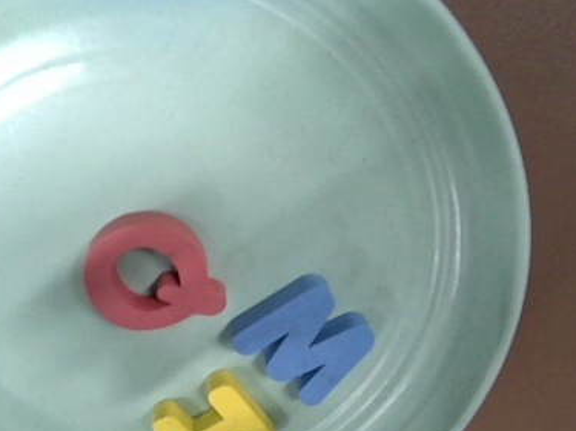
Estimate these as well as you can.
depth reading for the mint green plate seen at (x=435, y=89): 14 centimetres
depth reading for pixel (x=295, y=60): 15 centimetres
distance from camera to pixel (x=243, y=114): 15 centimetres
pixel (x=48, y=281) depth: 16 centimetres
pixel (x=145, y=322) depth (from camera): 16 centimetres
nearer to lens (pixel (x=432, y=51) / pixel (x=542, y=68)): pixel (x=432, y=51)
pixel (x=146, y=59) distance from lens: 14 centimetres
direct distance pixel (x=542, y=68)–the mint green plate seen at (x=435, y=89): 4 centimetres
